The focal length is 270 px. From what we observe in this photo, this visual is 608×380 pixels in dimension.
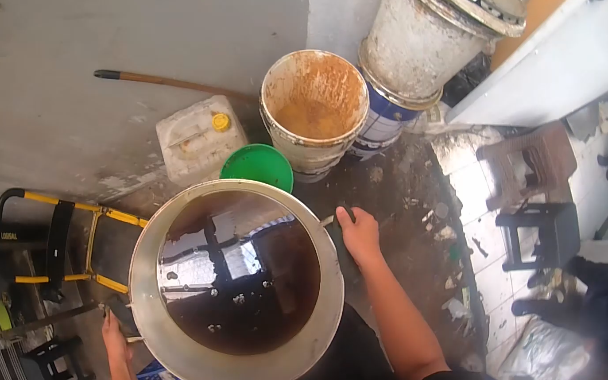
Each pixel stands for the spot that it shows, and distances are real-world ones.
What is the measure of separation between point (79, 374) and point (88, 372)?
0.376ft

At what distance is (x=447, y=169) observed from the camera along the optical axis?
137.0 centimetres

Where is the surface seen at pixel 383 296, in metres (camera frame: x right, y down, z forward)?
(0.134, 0.172, 0.413)

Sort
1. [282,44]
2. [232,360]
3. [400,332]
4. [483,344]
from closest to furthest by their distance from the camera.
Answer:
[400,332] → [232,360] → [282,44] → [483,344]

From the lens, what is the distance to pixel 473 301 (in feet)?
4.20

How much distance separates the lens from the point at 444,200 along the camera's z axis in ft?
4.62

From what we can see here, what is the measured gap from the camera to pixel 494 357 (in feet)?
3.71

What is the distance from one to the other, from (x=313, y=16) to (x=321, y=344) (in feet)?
2.73

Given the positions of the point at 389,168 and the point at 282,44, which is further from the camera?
the point at 389,168

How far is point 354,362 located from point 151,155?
112.9 cm

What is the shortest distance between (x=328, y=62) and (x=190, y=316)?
806mm

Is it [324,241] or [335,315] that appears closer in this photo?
[335,315]

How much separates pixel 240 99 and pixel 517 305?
76.12 inches

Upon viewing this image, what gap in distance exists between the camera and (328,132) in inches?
39.72

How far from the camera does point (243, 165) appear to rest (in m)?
0.75

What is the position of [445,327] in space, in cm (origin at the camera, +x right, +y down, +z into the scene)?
(85.7, 78.2, 129.9)

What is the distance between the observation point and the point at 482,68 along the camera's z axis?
94.2 centimetres

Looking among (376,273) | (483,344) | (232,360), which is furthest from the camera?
(483,344)

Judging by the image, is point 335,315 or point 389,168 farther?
point 389,168

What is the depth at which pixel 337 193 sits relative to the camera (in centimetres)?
143.5

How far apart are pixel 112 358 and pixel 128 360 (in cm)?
3.6

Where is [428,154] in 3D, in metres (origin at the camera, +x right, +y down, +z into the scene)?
(0.721, -0.205, 1.448)

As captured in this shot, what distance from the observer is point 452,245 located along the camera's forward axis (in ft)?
4.59
